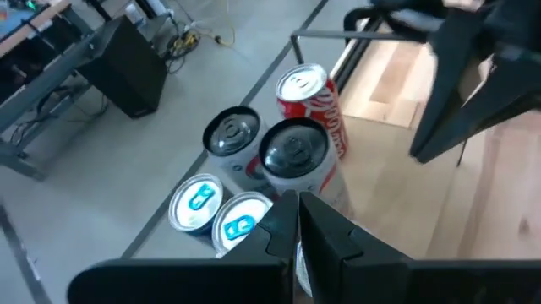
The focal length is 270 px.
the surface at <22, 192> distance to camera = 7 feet
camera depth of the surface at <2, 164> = 7 feet
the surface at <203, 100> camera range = 7 feet
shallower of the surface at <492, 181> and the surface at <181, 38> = The surface at <492, 181>
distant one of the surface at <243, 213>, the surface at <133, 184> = The surface at <133, 184>
